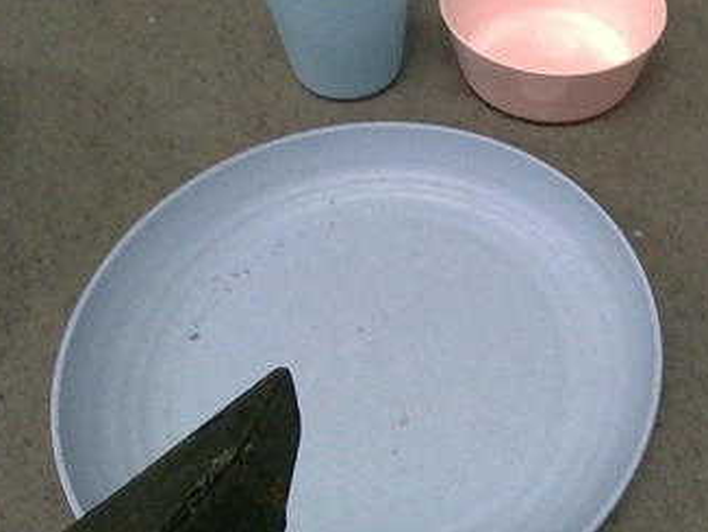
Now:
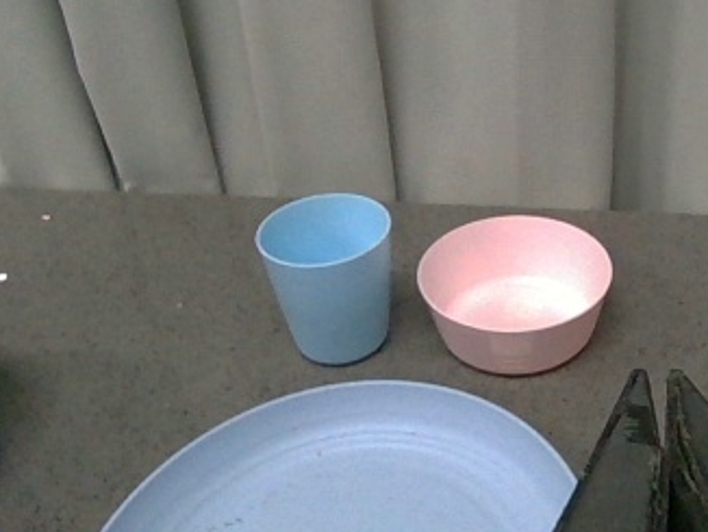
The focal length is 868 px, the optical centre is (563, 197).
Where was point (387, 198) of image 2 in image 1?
out of view
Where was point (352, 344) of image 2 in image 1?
[362, 76]
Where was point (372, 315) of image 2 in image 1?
[386, 45]
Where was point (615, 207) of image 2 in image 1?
out of view
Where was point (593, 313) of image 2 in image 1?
[641, 60]
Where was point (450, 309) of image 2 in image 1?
[476, 42]
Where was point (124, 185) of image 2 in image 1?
out of view
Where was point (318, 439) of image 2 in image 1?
[330, 185]
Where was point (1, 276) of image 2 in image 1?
out of view
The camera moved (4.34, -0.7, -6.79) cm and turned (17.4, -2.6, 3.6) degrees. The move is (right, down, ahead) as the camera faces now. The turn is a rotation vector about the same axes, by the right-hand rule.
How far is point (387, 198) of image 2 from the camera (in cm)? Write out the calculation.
In image 1: out of view, so can't triangulate
Estimated depth ≈ 70.0 cm
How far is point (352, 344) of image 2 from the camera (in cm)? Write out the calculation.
In image 1: (362, 76)
Lens distortion: small
Without the rotation = (362, 76) rotated by (-17.4, 2.6, -3.6) degrees = (403, 353)
Shift in x = 403 − 352 = 51 px
Pixels from centre = 403 − 563 = -160 px
Depth = (focal length × move right − pixels from centre × move ahead) ÷ shift = (868 × 4.34 − (-160) × (-6.79)) ÷ 51 = (3767.12 − 1086.4) ÷ 51 = 2680.72 ÷ 51 = 52.6 cm
